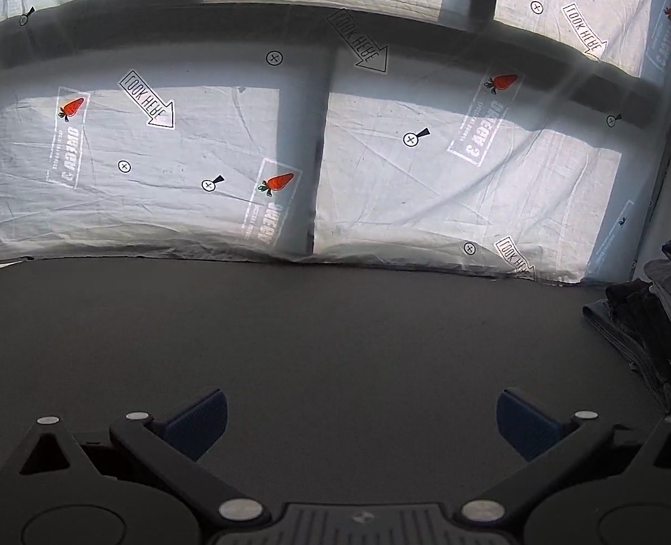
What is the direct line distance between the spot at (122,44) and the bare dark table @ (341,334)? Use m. 0.680 metres
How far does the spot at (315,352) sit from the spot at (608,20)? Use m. 0.913 metres
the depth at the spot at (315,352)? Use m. 0.628 metres
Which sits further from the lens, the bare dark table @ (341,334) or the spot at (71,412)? the bare dark table @ (341,334)
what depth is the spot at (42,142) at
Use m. 0.690 metres
